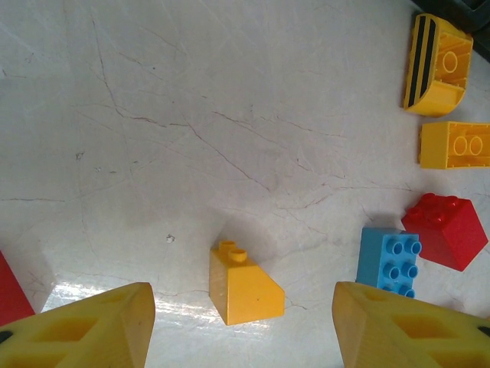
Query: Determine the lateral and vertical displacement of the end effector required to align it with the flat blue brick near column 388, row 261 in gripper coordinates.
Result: 9.5 cm to the right, 5.6 cm down
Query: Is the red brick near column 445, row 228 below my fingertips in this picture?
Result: No
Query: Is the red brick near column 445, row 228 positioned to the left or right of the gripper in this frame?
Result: Right
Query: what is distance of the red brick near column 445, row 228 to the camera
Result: Roughly 19.0 cm
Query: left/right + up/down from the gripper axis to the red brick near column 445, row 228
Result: 13.1 cm to the right, 3.6 cm down
